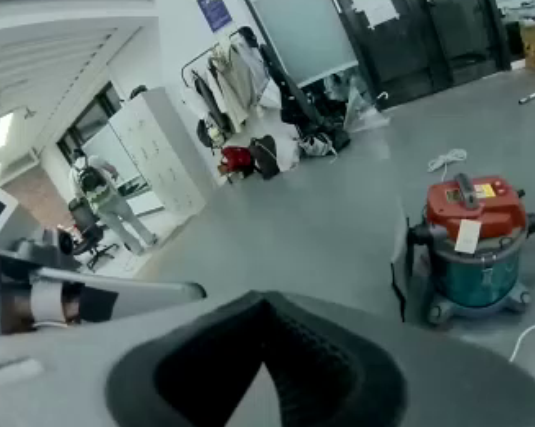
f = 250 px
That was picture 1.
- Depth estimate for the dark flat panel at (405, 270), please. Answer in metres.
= 0.7
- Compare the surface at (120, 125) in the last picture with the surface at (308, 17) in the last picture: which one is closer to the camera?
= surface at (308, 17) in the last picture
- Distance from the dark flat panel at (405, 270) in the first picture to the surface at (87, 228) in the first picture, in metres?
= 4.5
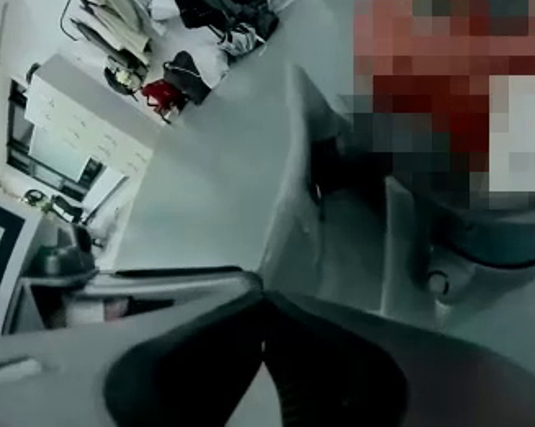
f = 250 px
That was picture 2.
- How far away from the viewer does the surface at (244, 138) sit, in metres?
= 1.2
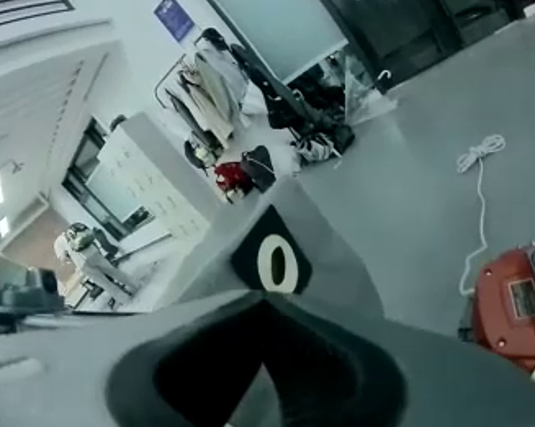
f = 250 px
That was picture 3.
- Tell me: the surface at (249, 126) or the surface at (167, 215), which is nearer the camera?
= surface at (249, 126)
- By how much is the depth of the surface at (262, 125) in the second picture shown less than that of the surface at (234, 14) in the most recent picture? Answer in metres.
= 1.0
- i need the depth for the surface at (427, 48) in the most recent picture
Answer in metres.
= 1.8
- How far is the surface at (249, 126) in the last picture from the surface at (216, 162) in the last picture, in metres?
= 0.7
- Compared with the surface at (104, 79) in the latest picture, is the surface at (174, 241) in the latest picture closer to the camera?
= No
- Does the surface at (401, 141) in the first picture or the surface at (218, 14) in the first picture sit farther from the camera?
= surface at (218, 14) in the first picture
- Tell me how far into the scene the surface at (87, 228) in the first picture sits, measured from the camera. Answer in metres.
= 3.6
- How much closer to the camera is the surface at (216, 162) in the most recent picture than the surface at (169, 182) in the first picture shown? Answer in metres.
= 0.7
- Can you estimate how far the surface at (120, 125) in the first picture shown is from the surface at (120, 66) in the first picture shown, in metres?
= 1.0
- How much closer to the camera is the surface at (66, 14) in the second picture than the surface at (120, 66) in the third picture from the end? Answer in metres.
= 1.5
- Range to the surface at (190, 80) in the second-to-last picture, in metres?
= 1.8
